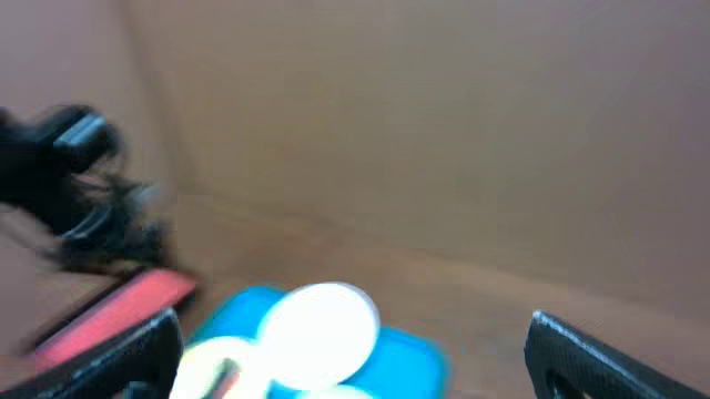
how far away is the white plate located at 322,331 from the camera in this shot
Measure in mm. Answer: 609mm from the camera.
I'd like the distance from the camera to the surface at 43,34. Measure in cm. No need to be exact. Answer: 74cm, roughly.
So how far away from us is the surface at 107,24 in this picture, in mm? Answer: It's roughly 837mm from the lens.
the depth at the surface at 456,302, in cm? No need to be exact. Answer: Its depth is about 64cm.
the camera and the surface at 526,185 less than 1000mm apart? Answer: Yes.
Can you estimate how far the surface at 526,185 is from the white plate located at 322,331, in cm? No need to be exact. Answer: roughly 42cm
